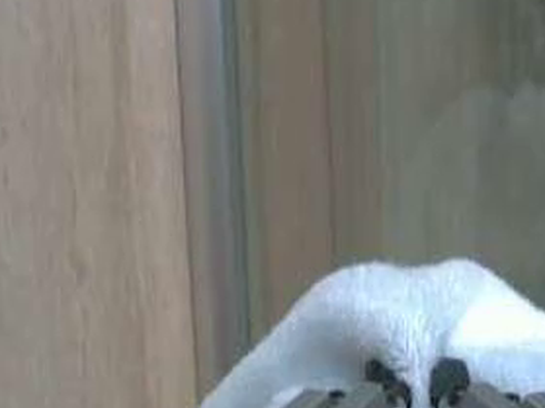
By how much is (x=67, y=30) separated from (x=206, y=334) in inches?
9.38

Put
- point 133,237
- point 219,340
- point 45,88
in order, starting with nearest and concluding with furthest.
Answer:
point 45,88
point 133,237
point 219,340

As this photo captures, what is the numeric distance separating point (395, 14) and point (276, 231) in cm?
17.5

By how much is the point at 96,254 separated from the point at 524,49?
1.177 feet

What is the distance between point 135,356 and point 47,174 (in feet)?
0.45

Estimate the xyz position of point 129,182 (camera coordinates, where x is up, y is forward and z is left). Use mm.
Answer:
(12, 485, 99)

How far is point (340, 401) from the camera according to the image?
16.0cm

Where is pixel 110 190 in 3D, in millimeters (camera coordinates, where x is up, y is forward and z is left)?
(8, 467, 108)

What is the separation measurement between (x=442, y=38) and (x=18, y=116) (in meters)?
0.30

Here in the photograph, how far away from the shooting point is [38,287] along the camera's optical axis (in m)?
0.41

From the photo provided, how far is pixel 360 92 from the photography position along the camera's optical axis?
1.734 ft

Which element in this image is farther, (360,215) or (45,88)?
(360,215)

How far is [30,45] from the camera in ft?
1.29

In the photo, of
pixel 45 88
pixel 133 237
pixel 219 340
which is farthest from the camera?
pixel 219 340

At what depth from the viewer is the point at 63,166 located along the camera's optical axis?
0.42 m

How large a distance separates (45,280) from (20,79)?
0.09m

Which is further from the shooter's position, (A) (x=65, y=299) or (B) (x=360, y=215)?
(B) (x=360, y=215)

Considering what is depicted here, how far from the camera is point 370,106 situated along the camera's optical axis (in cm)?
52.7

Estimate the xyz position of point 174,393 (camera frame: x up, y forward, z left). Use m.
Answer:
(-0.116, 0.551, 0.076)

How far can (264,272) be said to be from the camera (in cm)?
57.6

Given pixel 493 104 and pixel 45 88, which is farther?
pixel 493 104

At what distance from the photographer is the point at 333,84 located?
1.760 ft

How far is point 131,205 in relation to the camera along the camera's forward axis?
489mm
